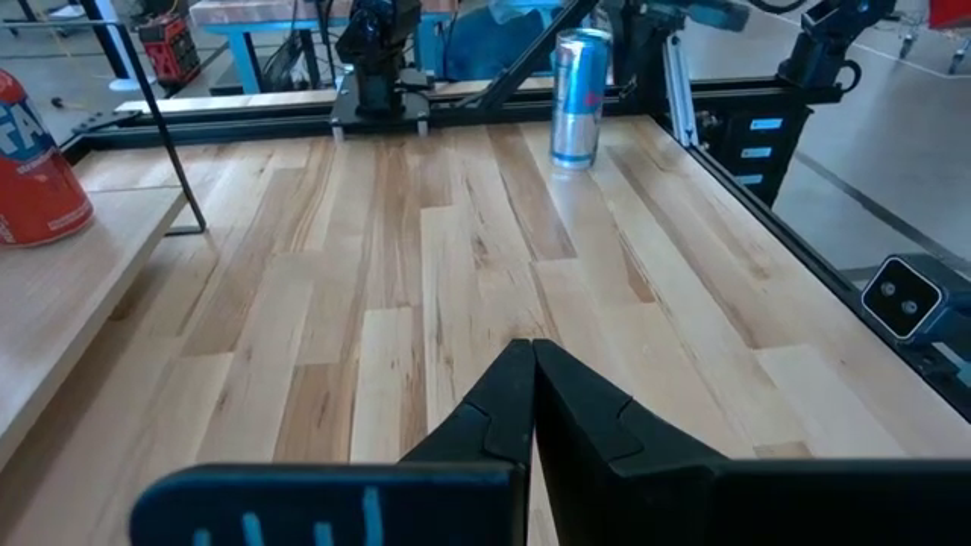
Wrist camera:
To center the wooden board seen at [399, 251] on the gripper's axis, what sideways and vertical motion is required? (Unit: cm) Left 9.0 cm / down 7.1 cm.
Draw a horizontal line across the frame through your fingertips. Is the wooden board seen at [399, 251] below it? No.
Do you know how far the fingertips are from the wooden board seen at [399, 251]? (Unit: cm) 33.9 cm.
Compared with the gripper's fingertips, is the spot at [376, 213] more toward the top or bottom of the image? Top.
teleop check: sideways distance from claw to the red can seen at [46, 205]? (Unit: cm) Left 33.3 cm.
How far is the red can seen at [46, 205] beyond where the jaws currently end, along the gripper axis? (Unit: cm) 25.3 cm.
